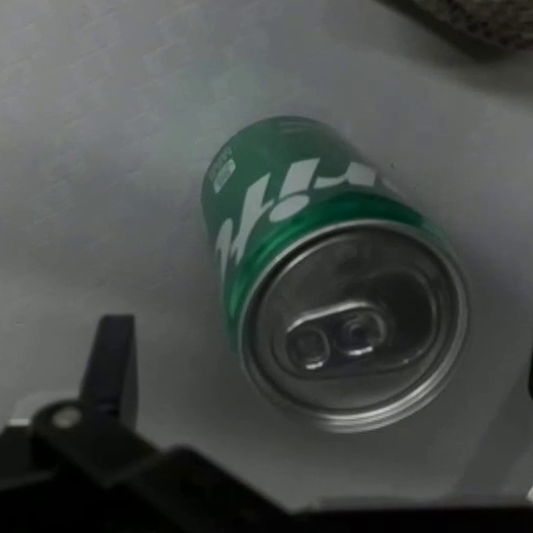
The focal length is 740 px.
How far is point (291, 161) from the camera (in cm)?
19.8
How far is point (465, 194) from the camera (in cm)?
26.7
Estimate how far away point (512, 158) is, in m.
0.26
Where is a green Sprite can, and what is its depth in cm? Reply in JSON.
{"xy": [344, 292], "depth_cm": 16.4}
